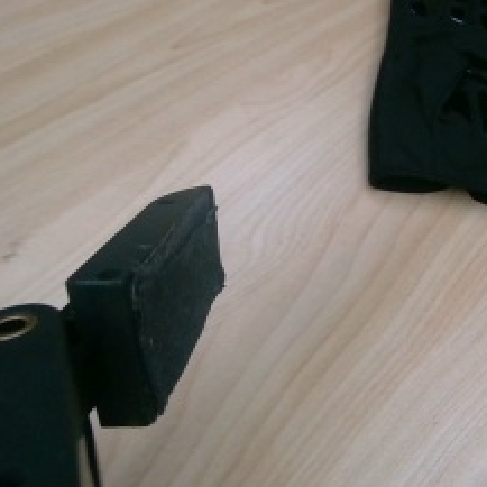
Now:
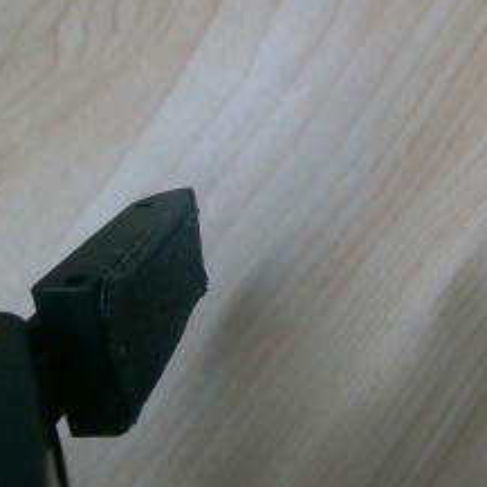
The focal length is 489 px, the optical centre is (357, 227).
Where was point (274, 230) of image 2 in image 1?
[356, 363]
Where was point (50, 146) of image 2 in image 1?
[246, 305]
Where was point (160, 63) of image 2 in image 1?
[302, 265]
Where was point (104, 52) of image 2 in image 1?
[274, 255]
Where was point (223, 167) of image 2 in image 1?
[332, 326]
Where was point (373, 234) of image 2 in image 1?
[404, 371]
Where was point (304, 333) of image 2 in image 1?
[367, 419]
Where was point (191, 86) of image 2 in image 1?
[318, 279]
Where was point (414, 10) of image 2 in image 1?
[433, 248]
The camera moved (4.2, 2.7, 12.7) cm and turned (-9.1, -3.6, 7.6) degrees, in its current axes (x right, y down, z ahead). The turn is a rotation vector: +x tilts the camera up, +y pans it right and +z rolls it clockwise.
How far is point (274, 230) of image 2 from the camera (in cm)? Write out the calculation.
Same point in image 1: (356, 363)
Lens distortion: small
Corrected for the turn = (356, 363) rotated by (9.1, 3.6, -7.6) degrees = (399, 280)
Shift in x = 399 − 274 = 125 px
Pixels from centre = 399 − 357 = 42 px
Depth = (focal length × move right − pixels from centre × move ahead) / shift = (489 × 4.2 − 42 × 12.7) / 125 = (2053.8 − 533.4) / 125 = 1520.4 / 125 = 12.2 cm
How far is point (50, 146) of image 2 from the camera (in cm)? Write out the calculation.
Same point in image 1: (246, 305)
Lens distortion: small
Corrected for the turn = (246, 305) rotated by (9.1, 3.6, -7.6) degrees = (285, 238)
Shift in x = 285 − 50 = 235 px
Pixels from centre = 285 − 357 = -72 px
Depth = (focal length × move right − pixels from centre × move ahead) / shift = (489 × 4.2 − (-72) × 12.7) / 235 = (2053.8 − (-914.4)) / 235 = 2968.2 / 235 = 12.6 cm
